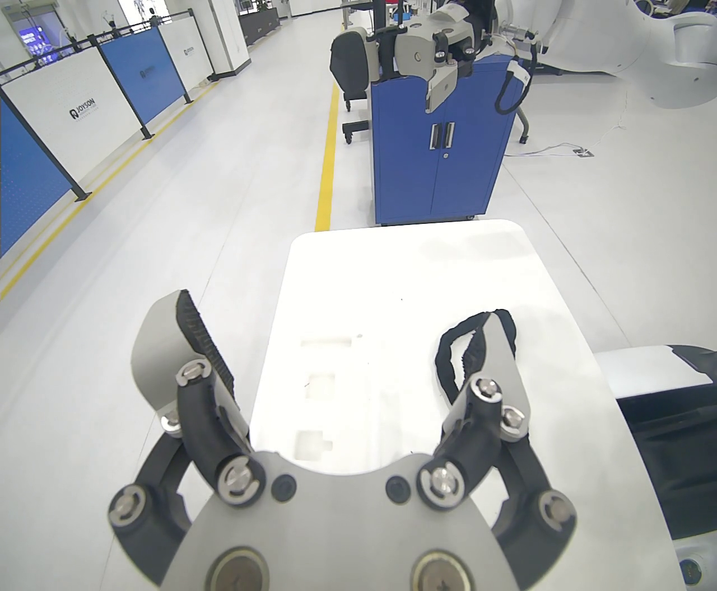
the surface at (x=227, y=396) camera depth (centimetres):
9
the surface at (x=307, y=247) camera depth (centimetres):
71
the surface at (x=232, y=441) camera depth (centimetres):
7
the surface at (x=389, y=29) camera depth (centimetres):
26
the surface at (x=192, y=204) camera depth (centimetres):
210
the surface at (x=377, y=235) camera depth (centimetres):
71
